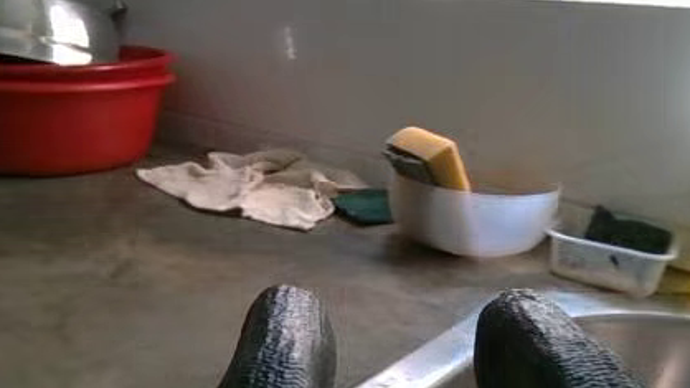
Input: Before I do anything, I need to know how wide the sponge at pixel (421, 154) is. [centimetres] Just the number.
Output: 3.4
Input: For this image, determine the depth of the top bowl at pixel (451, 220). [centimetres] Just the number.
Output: 48.0
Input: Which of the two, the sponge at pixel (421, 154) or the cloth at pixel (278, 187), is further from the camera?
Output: cloth
